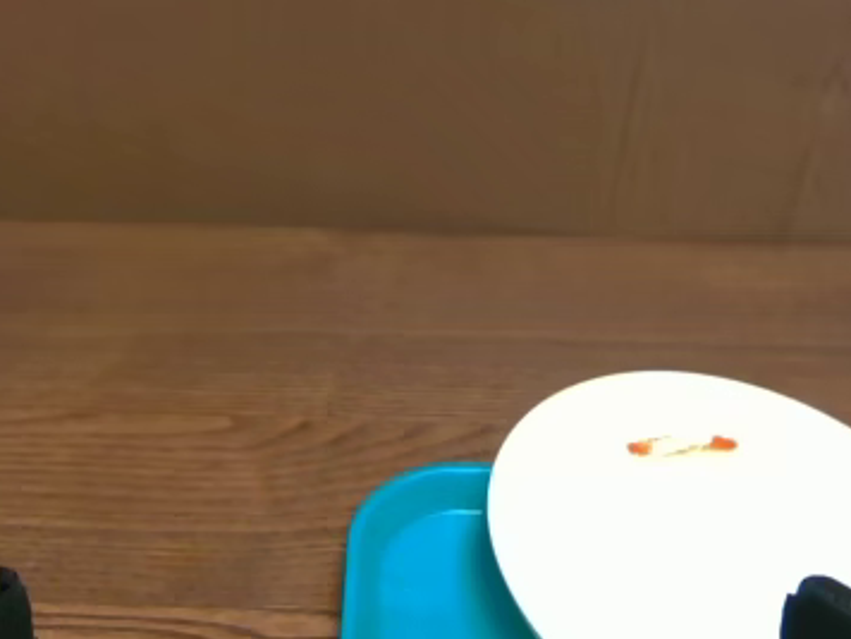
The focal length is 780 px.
Suppose two copies of the plate located at column 656, row 546 slid sideways at the same speed in opposite directions. Which way, right or left, is the one that exits the photo last going?
left
If the right half of the photo were blacked out, could you still see the plate located at column 656, row 546?
no
